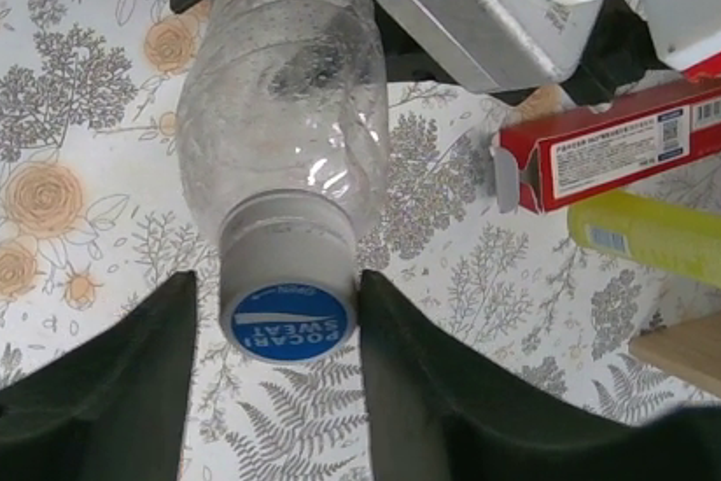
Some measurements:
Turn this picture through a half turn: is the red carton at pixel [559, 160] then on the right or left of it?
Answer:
left
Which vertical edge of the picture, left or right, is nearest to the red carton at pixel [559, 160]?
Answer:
right
